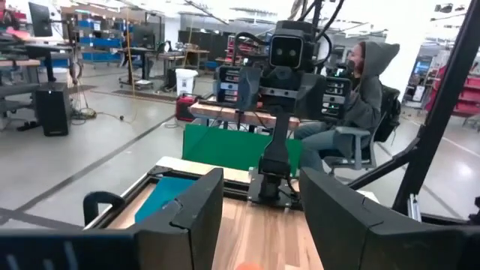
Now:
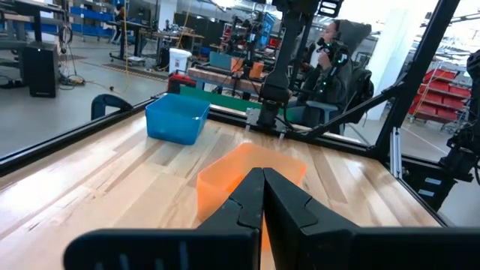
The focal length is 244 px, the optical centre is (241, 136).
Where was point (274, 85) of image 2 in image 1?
[274, 160]
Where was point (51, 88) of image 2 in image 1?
[63, 126]
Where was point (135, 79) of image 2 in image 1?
[144, 105]
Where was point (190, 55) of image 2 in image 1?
[196, 73]
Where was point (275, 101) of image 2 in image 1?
[276, 174]
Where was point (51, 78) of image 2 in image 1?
[62, 116]
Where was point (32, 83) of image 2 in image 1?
[45, 123]
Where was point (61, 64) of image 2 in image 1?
[72, 98]
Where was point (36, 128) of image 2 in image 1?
[51, 171]
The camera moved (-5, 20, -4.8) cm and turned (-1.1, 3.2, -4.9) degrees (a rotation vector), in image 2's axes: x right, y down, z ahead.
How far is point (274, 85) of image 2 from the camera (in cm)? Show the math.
Match in image 1: (274, 160)
Lens distortion: small
Corrected for the turn = (274, 160) rotated by (1.1, -3.2, 4.9) degrees = (258, 157)
Parallax in y = 157 - 85 = 72 px
Pixels from centre = 157 - 136 = 21 px
Depth = (focal length × move down - pixels from centre × move ahead) / parallax = (244 × 20 - 21 × (-4.8)) / 72 = (4880 - (-100.8)) / 72 = 4980.8 / 72 = 69.2 cm
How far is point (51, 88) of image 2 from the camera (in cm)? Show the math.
Match in image 1: (63, 126)
Lens distortion: small
Corrected for the turn = (63, 126) rotated by (1.1, -3.2, 4.9) degrees = (43, 104)
Parallax in y = 104 - 88 = 16 px
Pixels from centre = 104 - 136 = -32 px
Depth = (focal length × move down - pixels from centre × move ahead) / parallax = (244 × 20 - (-32) × (-4.8)) / 16 = (4880 - 153.6) / 16 = 4726.4 / 16 = 295.4 cm
